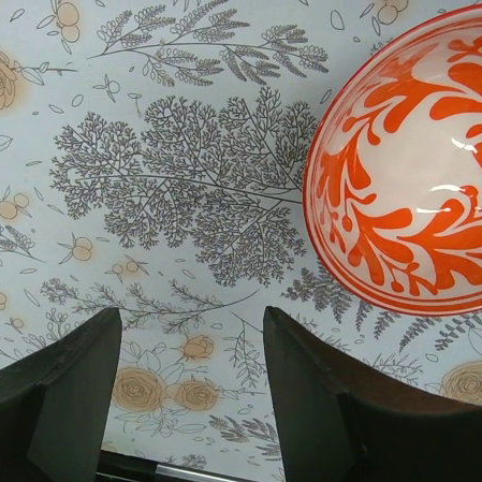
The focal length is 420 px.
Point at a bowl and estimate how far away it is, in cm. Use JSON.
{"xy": [422, 171], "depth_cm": 19.4}
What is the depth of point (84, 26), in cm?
19.5
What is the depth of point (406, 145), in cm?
19.1
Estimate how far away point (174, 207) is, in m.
0.229
